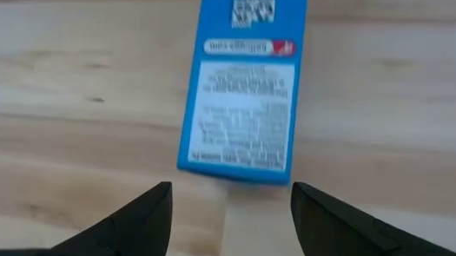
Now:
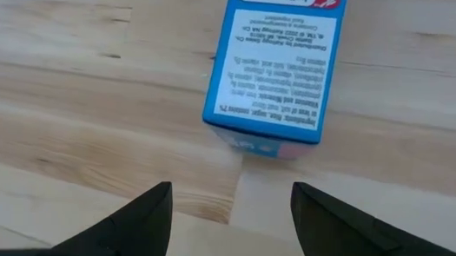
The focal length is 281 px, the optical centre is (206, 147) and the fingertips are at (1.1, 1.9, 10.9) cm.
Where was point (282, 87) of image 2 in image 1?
[249, 133]
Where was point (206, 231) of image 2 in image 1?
out of view
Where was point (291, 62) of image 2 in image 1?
[256, 108]
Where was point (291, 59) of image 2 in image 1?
[256, 106]
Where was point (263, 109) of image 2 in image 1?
[233, 155]
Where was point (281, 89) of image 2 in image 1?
[249, 135]
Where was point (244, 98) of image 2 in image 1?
[215, 145]
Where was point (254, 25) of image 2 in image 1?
[219, 76]
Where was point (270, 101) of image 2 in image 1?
[239, 146]
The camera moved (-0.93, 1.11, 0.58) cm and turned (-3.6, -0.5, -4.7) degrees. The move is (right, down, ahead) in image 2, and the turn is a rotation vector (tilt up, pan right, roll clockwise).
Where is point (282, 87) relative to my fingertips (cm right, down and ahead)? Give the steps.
In image 1: (249, 133)
Lens distortion: small
With the camera's turn undone = (249, 133) rotated by (3.6, 0.5, 4.7) degrees = (253, 119)
Parallax in y = 119 - 87 = 32 px
Pixels from centre = 119 - 147 = -28 px
Depth = (focal length × move down - pixels from centre × move ahead) / parallax = (281 × 1.11 - (-28) × 0.58) / 32 = (311.91 - (-16.24)) / 32 = 328.15 / 32 = 10.3 cm
Right of the camera = (x - centre x) × depth / focal length = (282 - 206) × 10.3 / 281 = 2.8 cm
Down from the camera = (y - centre y) × depth / focal length = (87 - 147) × 10.3 / 281 = -2.2 cm
Offset = (right, down, depth) - fingertips = (2.8, -2.2, 10.3) - (1.1, 1.9, 10.9) = (1.7, -4.1, -0.6) cm
Would the fingertips close on that exact spot? no
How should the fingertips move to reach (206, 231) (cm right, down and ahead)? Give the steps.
In image 1: out of view, so can't triangulate
Depth ≈ 17.5 cm
Right of the camera = (x - centre x) × depth / focal length = (206 - 206) × 17.5 / 281 = 0.0 cm
Down from the camera = (y - centre y) × depth / focal length = (231 - 147) × 17.5 / 281 = 5.2 cm
Offset = (right, down, depth) - fingertips = (0.0, 5.2, 17.5) - (1.1, 1.9, 10.9) = (-1.1, 3.3, 6.6) cm
Would the fingertips close on that exact spot? no
